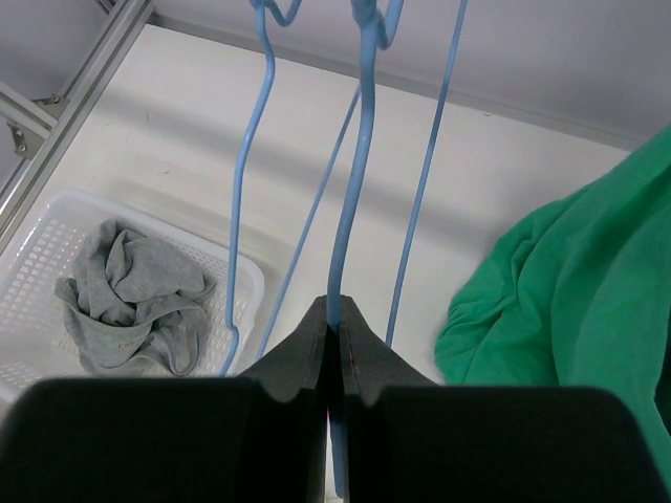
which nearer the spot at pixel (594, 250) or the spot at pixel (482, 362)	The spot at pixel (594, 250)
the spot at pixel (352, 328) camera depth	11 cm
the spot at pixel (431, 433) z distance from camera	3 cm
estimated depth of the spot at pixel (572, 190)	55 cm
